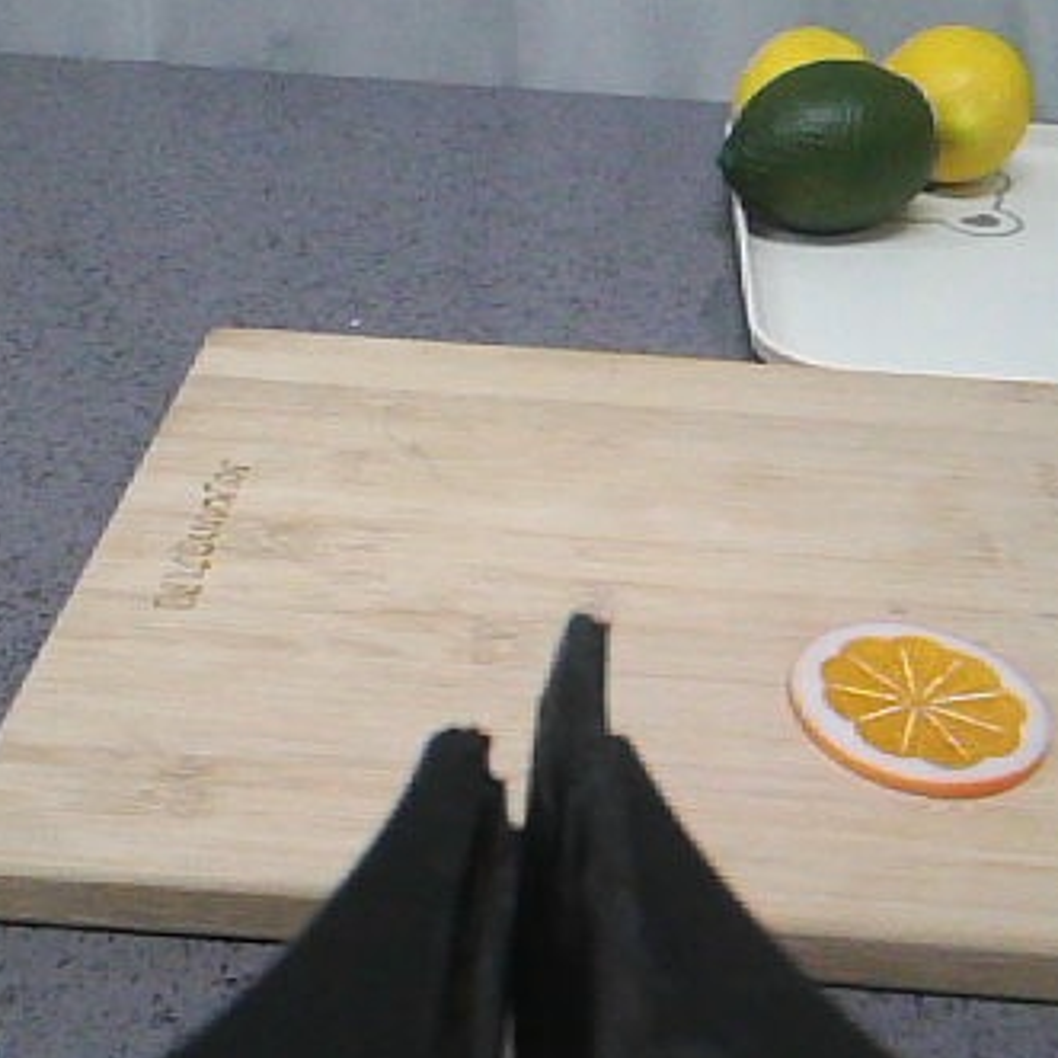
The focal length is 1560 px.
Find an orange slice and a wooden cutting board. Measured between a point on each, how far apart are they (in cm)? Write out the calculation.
Orange slice: pixel (909, 704), depth ≈ 35.8 cm
Wooden cutting board: pixel (362, 529), depth ≈ 41.4 cm
Difference in the image plane ≈ 13.7 cm
Depth difference = 41.4 - 35.8 = 5.6 cm
Straight-line distance = √(difference in the image plane² + depth difference²) = √(13.7² + 5.6²) = 14.8 cm
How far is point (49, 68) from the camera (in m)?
0.783
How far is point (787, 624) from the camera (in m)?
0.388
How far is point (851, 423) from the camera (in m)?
0.475
